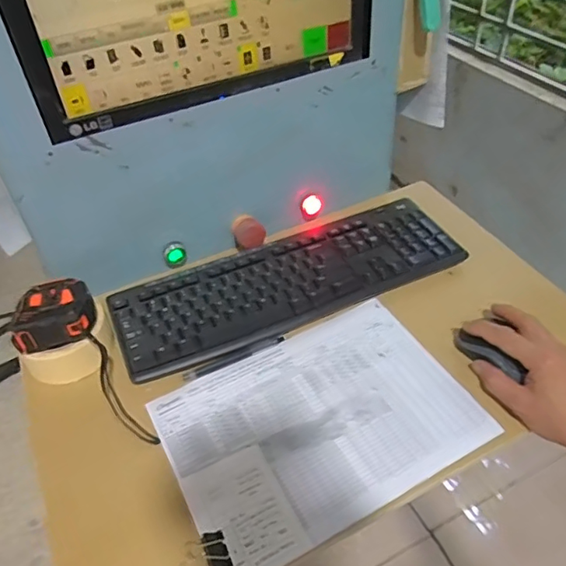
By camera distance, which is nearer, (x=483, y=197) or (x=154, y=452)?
(x=154, y=452)

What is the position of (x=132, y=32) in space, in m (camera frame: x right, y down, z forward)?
(-0.144, -0.240, 0.514)

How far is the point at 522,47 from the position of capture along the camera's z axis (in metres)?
2.282

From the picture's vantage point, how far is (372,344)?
1.964 feet

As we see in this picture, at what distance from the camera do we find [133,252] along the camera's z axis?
664 millimetres

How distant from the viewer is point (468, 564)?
138.5 centimetres

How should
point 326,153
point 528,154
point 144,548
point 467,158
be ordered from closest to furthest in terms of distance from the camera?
point 144,548 < point 326,153 < point 528,154 < point 467,158

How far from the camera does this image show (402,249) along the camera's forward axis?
67.6 centimetres

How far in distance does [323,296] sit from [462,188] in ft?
4.912

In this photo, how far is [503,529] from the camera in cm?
141.3

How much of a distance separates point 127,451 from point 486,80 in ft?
5.076

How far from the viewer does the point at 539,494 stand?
140.5cm

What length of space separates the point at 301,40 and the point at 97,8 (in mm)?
216

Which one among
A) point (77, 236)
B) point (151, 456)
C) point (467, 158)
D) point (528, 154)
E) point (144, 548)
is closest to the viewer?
point (144, 548)

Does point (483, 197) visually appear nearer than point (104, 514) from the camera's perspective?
No

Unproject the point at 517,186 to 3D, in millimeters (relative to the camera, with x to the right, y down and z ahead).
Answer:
(715, -293, 1640)

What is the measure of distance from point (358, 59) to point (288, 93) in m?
0.097

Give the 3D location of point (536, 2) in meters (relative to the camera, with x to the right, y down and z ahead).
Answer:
(1.050, -1.159, 2.222)

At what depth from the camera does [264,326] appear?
0.601 m

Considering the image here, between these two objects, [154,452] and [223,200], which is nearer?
[154,452]

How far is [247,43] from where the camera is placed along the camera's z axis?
22.40 inches

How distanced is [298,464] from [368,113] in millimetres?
443

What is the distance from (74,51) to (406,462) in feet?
1.619
